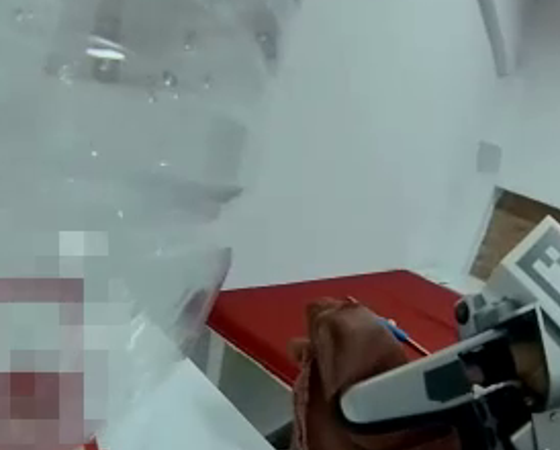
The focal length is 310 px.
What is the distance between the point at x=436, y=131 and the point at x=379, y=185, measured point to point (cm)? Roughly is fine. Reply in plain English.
A string stretched from the point at x=436, y=131 to the point at x=379, y=185 would measure 47cm.

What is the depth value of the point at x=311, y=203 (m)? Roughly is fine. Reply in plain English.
The camera sees the point at x=311, y=203 at a depth of 0.83m.

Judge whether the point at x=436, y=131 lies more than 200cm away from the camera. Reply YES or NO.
NO

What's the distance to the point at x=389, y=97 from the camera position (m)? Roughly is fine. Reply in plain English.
In camera coordinates, the point at x=389, y=97 has a depth of 0.96m.

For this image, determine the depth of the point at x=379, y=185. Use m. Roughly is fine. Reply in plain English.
From where the picture was taken, the point at x=379, y=185 is about 1.04m away.

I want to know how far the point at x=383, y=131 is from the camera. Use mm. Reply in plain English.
From the viewpoint of this photo, the point at x=383, y=131 is 982mm away.

